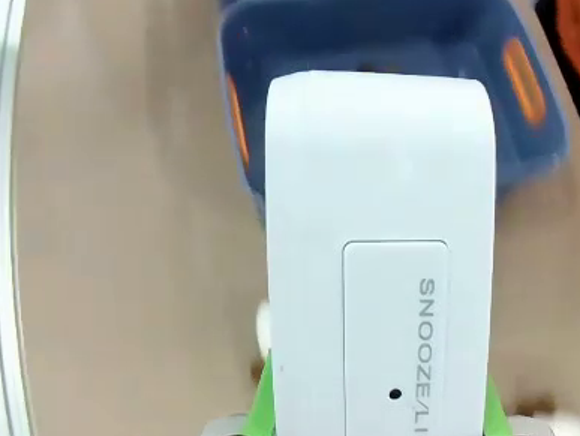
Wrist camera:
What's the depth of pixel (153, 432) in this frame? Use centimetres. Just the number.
43.5
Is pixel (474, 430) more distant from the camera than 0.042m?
yes
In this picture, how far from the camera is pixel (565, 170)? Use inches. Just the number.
20.3
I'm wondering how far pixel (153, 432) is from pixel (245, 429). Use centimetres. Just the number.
36.7
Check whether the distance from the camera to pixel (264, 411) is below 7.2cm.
no
